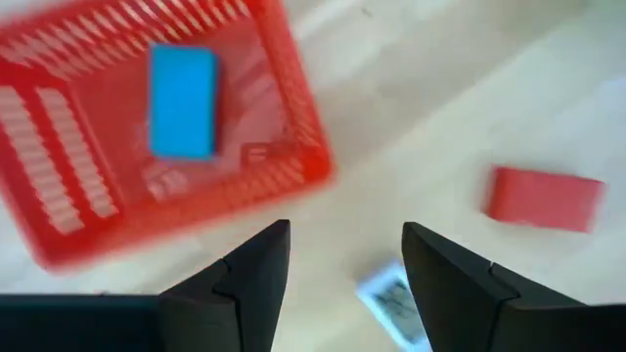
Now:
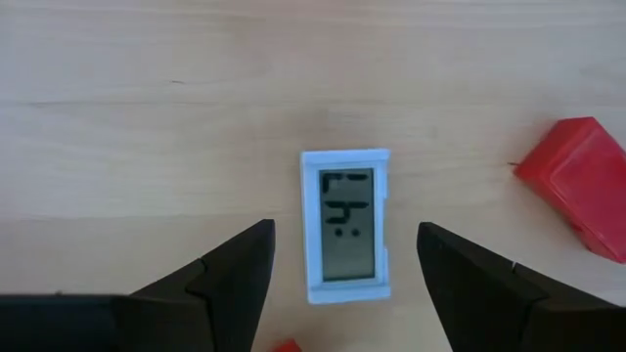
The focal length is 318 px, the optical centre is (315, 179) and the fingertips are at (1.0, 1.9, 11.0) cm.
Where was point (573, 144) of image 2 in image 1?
[513, 180]
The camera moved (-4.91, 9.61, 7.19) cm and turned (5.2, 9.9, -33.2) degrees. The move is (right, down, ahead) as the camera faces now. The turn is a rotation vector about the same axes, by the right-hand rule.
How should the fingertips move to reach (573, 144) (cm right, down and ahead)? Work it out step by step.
In image 1: (513, 180)
Lens distortion: small
Corrected for the turn = (513, 180) rotated by (-5.2, -9.9, 33.2) degrees = (411, 293)
Disparity in x = 411 − 573 = -162 px
Pixels from centre = 411 − 315 = 96 px
Depth = (focal length × move right − pixels from centre × move ahead) ÷ disparity = (318 × (-4.91) − 96 × 7.19) ÷ (-162) = (-1561.38 − 690.24) ÷ (-162) = -2251.62 ÷ (-162) = 13.9 cm
Right of the camera = (x − centre x) × depth ÷ focal length = (573 − 315) × 13.9 ÷ 318 = 11.3 cm
Down from the camera = (y − centre y) × depth ÷ focal length = (144 − 179) × 13.9 ÷ 318 = -1.5 cm
From the fingertips = (right, down, depth) − fingertips = (11.3, -1.5, 13.9) − (1.0, 1.9, 11.0) = (10.3, -3.4, 2.9) cm
Between the fingers? no
